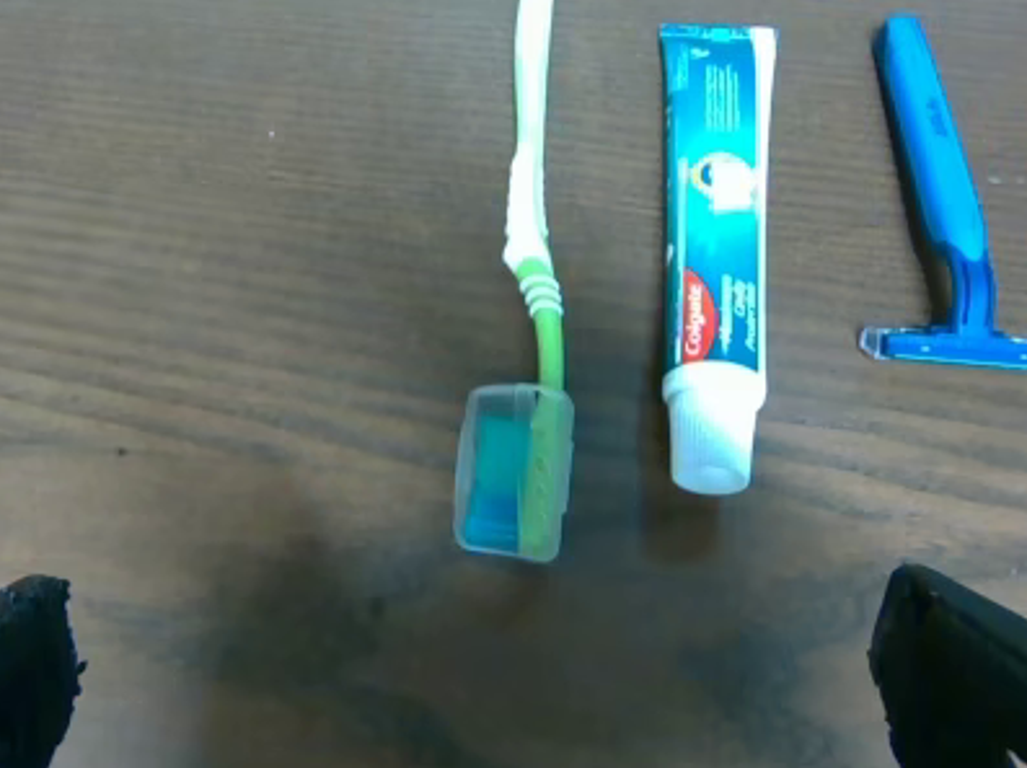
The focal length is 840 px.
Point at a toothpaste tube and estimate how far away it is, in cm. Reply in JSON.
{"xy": [717, 58], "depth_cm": 23.3}
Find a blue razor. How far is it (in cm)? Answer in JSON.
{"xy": [963, 342], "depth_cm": 19.4}
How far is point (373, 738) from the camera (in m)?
0.164
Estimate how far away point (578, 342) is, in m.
0.204
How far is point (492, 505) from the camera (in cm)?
17.4
